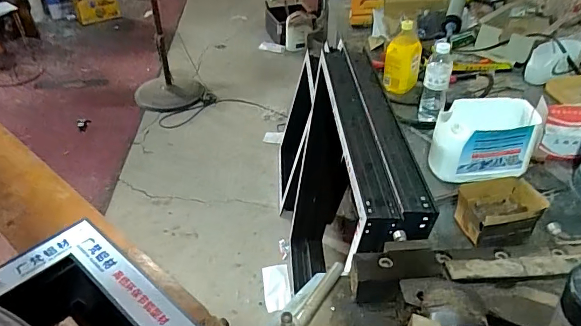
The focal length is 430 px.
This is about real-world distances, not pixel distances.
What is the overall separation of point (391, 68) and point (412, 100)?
118 millimetres

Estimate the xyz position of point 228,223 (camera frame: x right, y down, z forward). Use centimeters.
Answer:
(-29.3, 28.6, 204.3)

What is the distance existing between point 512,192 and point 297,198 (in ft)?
4.00

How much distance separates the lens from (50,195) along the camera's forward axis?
28.96 inches

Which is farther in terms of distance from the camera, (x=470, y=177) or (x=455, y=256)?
(x=470, y=177)

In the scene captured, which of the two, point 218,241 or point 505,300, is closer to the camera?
point 505,300

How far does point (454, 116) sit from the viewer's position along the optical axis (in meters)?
0.96

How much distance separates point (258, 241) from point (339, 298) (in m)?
1.40

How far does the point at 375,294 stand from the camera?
56.3cm

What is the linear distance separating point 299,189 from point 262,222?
0.24 metres

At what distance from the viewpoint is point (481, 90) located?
46.45 inches

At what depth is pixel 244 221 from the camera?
2.04 meters

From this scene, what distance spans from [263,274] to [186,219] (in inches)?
19.24

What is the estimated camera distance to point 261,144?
101.97 inches

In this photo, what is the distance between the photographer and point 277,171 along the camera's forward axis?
233.1cm

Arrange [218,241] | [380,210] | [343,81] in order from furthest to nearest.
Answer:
[218,241]
[343,81]
[380,210]

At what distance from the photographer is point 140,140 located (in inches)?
99.48

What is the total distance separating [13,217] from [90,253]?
0.855ft

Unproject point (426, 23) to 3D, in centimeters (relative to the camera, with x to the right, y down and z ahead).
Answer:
(48.3, -49.7, 153.9)

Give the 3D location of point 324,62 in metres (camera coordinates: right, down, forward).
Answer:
(0.098, -0.294, 1.261)

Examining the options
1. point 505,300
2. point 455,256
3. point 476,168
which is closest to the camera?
point 505,300

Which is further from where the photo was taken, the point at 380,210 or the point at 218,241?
the point at 218,241

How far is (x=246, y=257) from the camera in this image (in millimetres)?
1911
